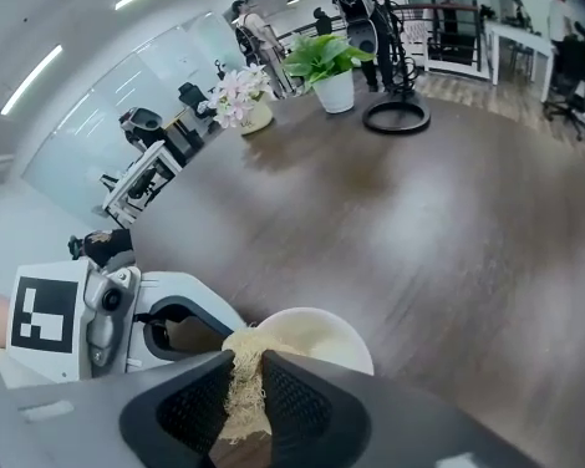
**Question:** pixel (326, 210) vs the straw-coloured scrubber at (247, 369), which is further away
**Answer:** pixel (326, 210)

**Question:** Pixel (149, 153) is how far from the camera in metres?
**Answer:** 1.566

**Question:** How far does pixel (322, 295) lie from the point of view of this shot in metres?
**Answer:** 0.210

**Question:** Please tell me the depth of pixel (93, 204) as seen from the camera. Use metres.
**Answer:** 2.429

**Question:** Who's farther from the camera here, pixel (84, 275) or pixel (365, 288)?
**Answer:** pixel (365, 288)

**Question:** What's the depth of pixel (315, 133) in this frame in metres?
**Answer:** 0.430

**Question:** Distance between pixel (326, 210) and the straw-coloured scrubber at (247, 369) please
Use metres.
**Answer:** 0.234

